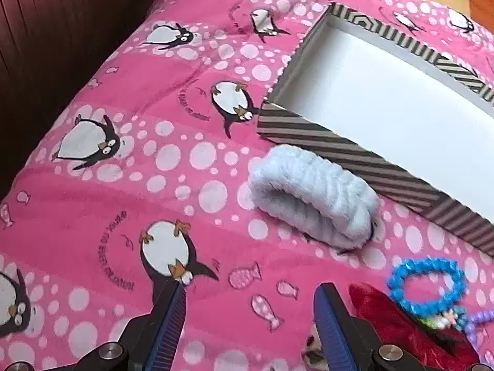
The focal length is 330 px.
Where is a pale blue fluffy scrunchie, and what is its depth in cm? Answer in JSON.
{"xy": [297, 186], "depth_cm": 18.6}
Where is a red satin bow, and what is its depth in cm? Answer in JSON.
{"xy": [447, 348], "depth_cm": 15.2}
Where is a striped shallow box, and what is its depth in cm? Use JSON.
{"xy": [279, 124], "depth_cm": 22.7}
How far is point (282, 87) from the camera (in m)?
0.256
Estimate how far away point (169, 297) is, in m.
0.104
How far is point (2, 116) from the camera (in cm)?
28.3
